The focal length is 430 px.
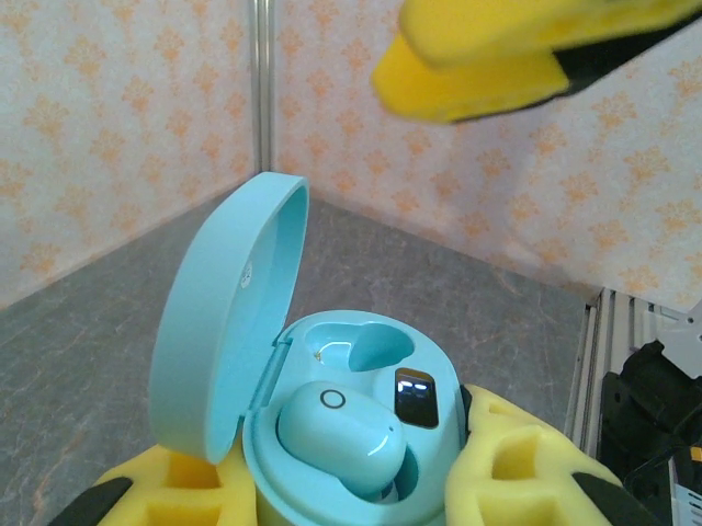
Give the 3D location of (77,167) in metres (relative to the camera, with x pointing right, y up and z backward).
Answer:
(-0.388, 0.140, -0.618)

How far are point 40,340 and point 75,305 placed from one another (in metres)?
0.068

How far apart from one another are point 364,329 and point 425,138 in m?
0.735

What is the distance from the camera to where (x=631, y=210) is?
670 millimetres

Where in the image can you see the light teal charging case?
[221,328]

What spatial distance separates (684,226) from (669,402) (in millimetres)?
362

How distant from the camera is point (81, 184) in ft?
2.078

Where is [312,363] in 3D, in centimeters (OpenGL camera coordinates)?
(-0.7, -2.0, -8.7)

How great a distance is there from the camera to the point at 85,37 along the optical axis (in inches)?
22.30

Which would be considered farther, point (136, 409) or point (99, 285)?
point (99, 285)

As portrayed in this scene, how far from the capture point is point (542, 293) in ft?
2.361

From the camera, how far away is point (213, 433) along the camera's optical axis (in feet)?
0.204

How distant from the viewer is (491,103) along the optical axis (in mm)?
140

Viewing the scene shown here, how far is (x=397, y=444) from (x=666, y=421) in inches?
18.73

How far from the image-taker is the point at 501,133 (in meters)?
0.710

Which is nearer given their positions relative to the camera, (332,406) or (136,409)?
(332,406)

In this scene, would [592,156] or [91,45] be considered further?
[592,156]

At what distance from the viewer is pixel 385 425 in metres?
0.067
